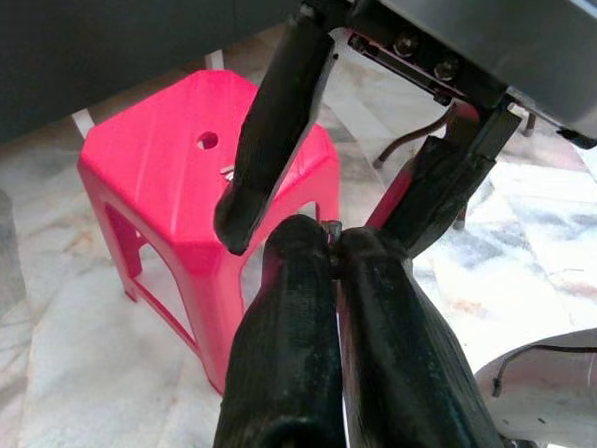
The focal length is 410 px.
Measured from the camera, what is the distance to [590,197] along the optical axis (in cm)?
108.5

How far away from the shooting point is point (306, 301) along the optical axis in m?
0.066

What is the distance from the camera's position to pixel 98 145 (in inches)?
20.15

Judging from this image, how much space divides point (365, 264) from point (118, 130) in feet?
1.738

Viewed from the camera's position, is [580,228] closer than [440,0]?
No

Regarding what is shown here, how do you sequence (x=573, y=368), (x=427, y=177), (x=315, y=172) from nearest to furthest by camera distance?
(x=427, y=177)
(x=573, y=368)
(x=315, y=172)

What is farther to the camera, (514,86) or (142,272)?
(142,272)

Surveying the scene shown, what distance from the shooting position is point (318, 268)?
75mm

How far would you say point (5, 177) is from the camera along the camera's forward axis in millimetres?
1008

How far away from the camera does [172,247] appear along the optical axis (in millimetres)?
440

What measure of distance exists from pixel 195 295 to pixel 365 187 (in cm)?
65.7

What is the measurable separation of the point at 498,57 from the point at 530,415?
338mm

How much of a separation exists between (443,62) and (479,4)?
17 mm

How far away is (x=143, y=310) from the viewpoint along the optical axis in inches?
33.16

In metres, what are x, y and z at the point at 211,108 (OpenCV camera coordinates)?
(-0.119, -0.158, 0.551)

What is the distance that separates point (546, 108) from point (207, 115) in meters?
0.501

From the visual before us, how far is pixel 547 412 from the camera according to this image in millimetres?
311

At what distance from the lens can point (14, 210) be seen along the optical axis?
95.9 centimetres

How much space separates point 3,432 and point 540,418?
2.750 ft

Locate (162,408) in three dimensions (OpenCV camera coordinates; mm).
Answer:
(-249, 338, 742)

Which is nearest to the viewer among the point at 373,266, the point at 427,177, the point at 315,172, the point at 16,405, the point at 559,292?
the point at 373,266

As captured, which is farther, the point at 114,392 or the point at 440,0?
the point at 114,392

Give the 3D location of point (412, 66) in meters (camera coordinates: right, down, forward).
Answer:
(0.030, -0.041, 0.105)
